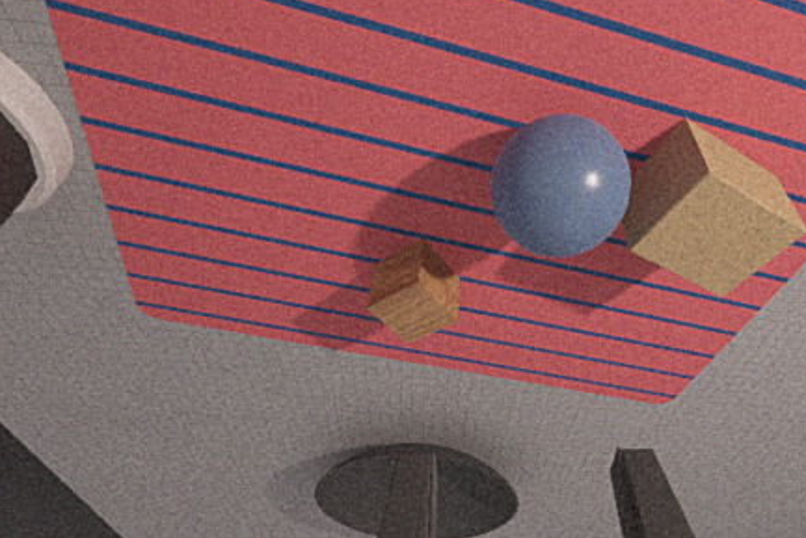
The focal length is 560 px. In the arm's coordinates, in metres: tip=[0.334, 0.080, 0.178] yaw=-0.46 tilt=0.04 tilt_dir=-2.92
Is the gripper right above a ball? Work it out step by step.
Ball: pixel (561, 185)
Spot straight below the gripper: (505, 58)
Offset right in the picture ~ 0.022 m
Offset up in the picture ~ -0.025 m
Picture right, in the arm's axes = (cos(yaw), sin(yaw)) = (cos(-0.46), sin(-0.46)) = (0.896, -0.444)
Picture up, in the arm's axes = (-sin(yaw), cos(yaw)) = (0.444, 0.896)
Move = offset right * picture right + offset up * picture up = 0.022 * (0.896, -0.444) + (-0.025) * (0.444, 0.896) = (0.009, -0.032) m
Target = tip + move = (0.334, 0.080) + (0.009, -0.032) = (0.343, 0.048) m
Length of the move = sqrt(0.009**2 + (-0.032)**2) = 0.033 m
Lined up (within 0.02 m)? 0.033 >= 0.02, so no
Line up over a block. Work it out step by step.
Block: pixel (414, 293)
Spot straight below the gripper: (505, 58)
Offset right in the picture ~ -0.048 m
Offset up in the picture ~ -0.106 m
Picture right, in the arm's axes = (cos(yaw), sin(yaw)) = (cos(-0.46), sin(-0.46)) = (0.896, -0.444)
Picture up, in the arm's axes = (-sin(yaw), cos(yaw)) = (0.444, 0.896)
Move = offset right * picture right + offset up * picture up = -0.048 * (0.896, -0.444) + (-0.106) * (0.444, 0.896) = (-0.090, -0.074) m
Target = tip + move = (0.334, 0.080) + (-0.090, -0.074) = (0.244, 0.006) m
Length of the move = sqrt((-0.090)**2 + (-0.074)**2) = 0.117 m
Lined up before moving (within 0.02 m)? 0.117 >= 0.02, so no
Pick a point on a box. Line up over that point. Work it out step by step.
Box: pixel (708, 211)
Spot straight below the gripper: (505, 58)
Offset right in the picture ~ 0.090 m
Offset up in the picture ~ -0.047 m
Picture right, in the arm's axes = (cos(yaw), sin(yaw)) = (cos(-0.46), sin(-0.46)) = (0.896, -0.444)
Picture up, in the arm's axes = (-sin(yaw), cos(yaw)) = (0.444, 0.896)
Move = offset right * picture right + offset up * picture up = 0.090 * (0.896, -0.444) + (-0.047) * (0.444, 0.896) = (0.060, -0.082) m
Target = tip + move = (0.334, 0.080) + (0.060, -0.082) = (0.394, -0.002) m
Length of the move = sqrt(0.060**2 + (-0.082)**2) = 0.102 m
Lined up before moving (within 0.02 m)? 0.102 >= 0.02, so no
